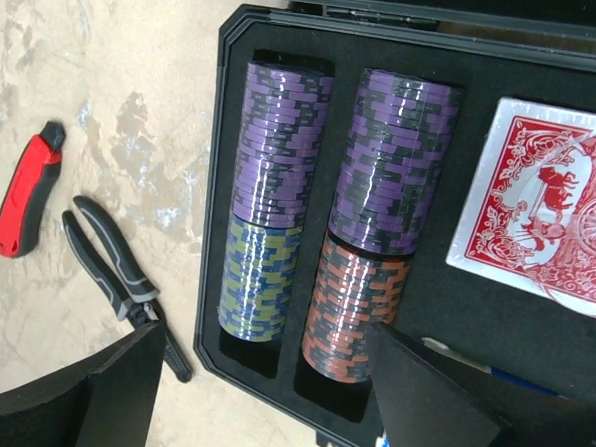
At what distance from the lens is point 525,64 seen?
149 mm

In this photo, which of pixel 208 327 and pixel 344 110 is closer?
pixel 344 110

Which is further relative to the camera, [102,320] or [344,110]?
[102,320]

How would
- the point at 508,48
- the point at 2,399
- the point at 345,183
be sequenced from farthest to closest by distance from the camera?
the point at 345,183, the point at 508,48, the point at 2,399

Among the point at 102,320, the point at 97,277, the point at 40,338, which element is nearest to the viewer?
the point at 97,277

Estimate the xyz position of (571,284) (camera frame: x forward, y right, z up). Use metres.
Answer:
(0.155, 0.095, -0.021)

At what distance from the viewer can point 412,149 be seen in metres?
0.161

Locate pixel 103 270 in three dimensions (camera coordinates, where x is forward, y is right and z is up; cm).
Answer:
(35.8, -16.5, -4.0)

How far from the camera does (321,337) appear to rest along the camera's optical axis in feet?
0.661

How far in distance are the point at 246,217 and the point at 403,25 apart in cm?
10.1

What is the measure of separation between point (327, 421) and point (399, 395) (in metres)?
0.139

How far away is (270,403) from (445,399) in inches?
7.27

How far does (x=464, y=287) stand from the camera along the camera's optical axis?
0.594ft

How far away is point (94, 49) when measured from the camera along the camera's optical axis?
0.298m

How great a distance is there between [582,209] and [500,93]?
0.155 ft

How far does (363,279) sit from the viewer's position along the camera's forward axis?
7.18 inches

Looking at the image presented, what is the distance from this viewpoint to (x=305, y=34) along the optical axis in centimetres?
18.0

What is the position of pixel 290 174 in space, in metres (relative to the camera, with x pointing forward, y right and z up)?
(0.189, -0.004, 0.021)

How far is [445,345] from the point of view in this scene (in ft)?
0.633

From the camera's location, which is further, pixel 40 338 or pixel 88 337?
pixel 40 338

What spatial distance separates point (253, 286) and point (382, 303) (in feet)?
0.205

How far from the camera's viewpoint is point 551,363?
0.175 meters

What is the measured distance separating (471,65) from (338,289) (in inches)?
3.95
